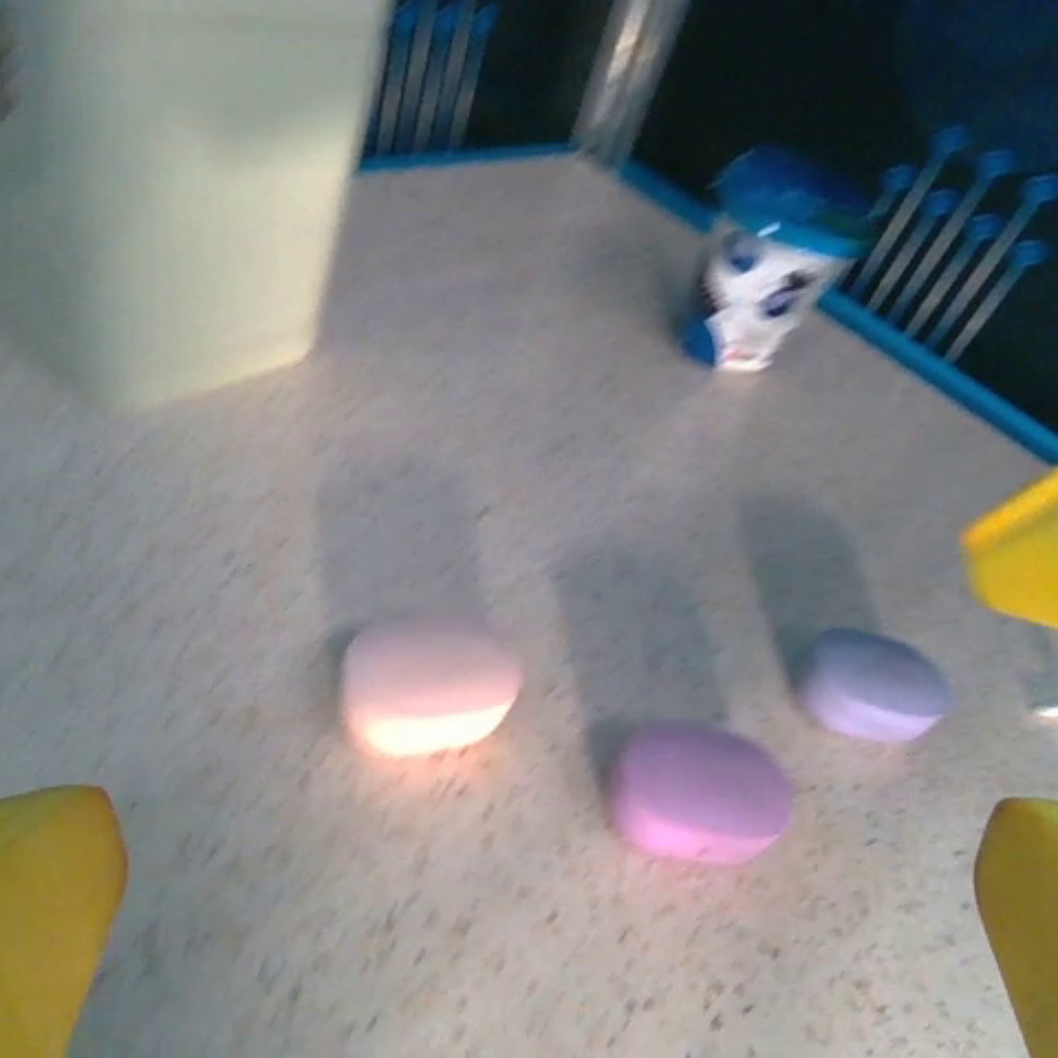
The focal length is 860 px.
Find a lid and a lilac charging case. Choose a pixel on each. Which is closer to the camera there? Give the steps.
Lid: at (783, 197), depth ≈ 46.3 cm
Lilac charging case: at (699, 794), depth ≈ 26.7 cm
Comparison: 26.7 < 46.3
Closer to the camera: lilac charging case
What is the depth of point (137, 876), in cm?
22.6
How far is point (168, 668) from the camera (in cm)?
27.2
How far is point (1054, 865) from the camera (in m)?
0.080
